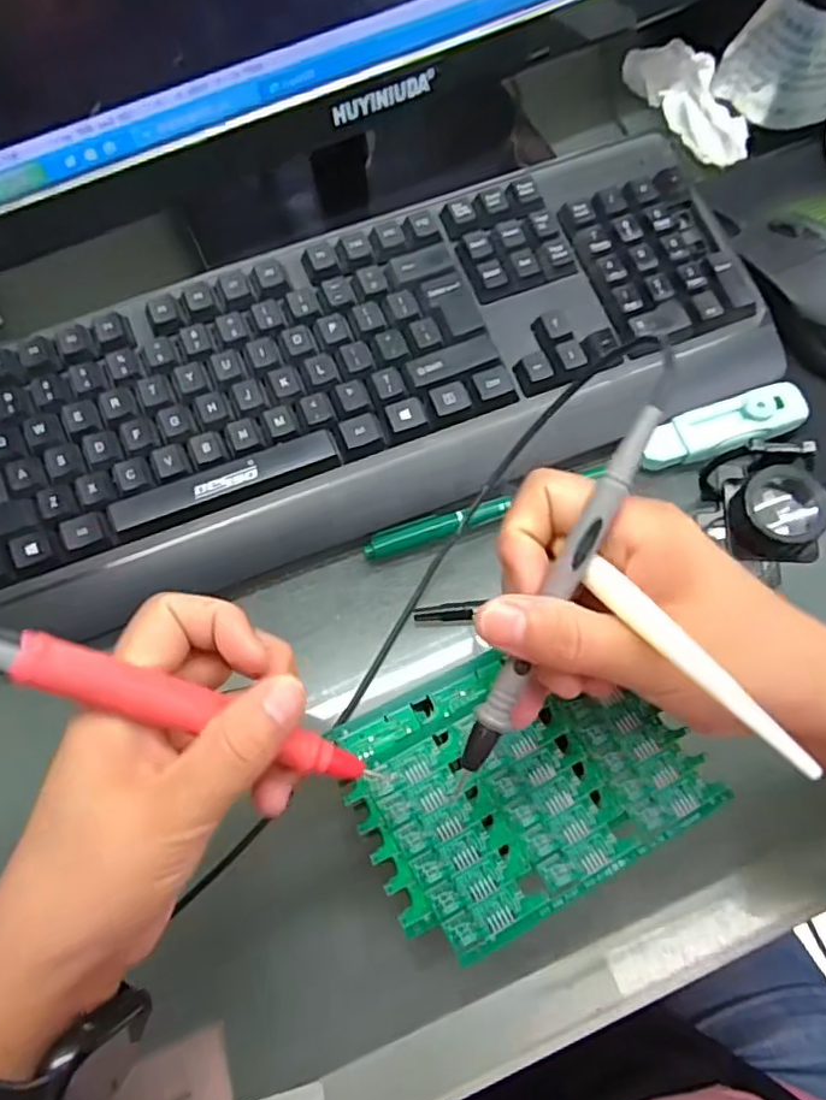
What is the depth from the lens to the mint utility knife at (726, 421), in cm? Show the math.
Edges: (642, 462), (808, 404)
Actual size across the view ≈ 9.2 cm
Size in pixels = √((808 - 642)² + (462 - 404)²) = 176 px
Focal length ≈ 670 px
Distance from the camera = focal length × actual size / size in pixels = 670 × 9.2 / 176 = 35.0 cm
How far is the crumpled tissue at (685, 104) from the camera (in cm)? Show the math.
Edges: (638, 48), (744, 160)
Actual size across the view ≈ 9.5 cm
Size in pixels = √((744 - 638)² + (160 - 48)²) = 154 px
Distance from the camera = focal length × actual size / size in pixels = 670 × 9.5 / 154 = 41.3 cm
